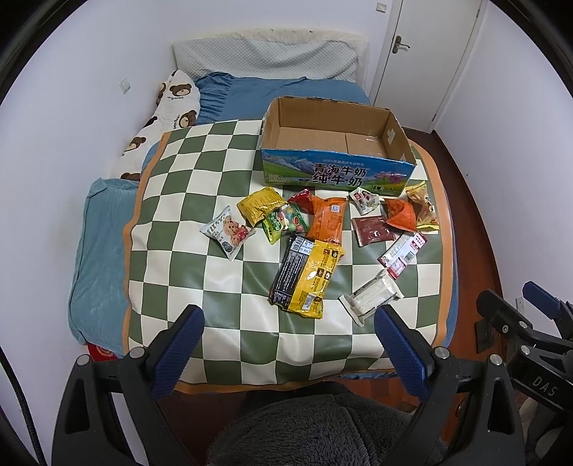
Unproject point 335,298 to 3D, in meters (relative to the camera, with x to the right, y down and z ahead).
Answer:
(0.090, 0.099, 0.375)

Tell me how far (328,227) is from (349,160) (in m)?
0.133

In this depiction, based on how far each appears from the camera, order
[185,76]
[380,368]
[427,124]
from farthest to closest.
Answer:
[427,124]
[185,76]
[380,368]

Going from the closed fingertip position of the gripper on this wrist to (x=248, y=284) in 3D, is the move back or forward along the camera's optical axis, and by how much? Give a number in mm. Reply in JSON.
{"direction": "forward", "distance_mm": 257}

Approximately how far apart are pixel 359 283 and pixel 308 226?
5.61 inches

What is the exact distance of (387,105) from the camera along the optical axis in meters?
1.595

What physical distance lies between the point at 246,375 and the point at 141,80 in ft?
4.837

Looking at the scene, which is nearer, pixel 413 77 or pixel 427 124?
pixel 413 77

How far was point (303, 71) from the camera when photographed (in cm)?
127.3

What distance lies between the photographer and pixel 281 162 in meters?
0.399

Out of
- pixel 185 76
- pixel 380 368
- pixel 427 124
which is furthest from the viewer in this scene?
pixel 427 124

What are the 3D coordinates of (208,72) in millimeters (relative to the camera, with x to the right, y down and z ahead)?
(-561, -1256, 1219)

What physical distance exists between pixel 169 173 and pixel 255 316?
0.374 metres

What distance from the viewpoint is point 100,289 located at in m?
0.520

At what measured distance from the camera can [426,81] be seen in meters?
1.252

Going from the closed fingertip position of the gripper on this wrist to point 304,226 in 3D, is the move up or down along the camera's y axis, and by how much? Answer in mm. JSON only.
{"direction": "up", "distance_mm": 65}

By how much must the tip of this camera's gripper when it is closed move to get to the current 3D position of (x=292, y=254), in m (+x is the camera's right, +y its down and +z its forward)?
(0.014, -0.012, 0.256)

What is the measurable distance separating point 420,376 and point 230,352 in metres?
0.351

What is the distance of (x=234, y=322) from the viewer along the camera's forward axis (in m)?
0.363

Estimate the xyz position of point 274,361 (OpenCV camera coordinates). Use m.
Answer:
(-0.017, 0.212, 0.352)

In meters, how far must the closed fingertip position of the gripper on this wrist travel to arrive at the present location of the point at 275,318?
0.258

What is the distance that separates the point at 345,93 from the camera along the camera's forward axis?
4.009 feet

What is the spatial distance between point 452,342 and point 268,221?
1.371m

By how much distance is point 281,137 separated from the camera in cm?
53.0

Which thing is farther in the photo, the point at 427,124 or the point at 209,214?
the point at 427,124

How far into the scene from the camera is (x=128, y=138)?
85.7cm
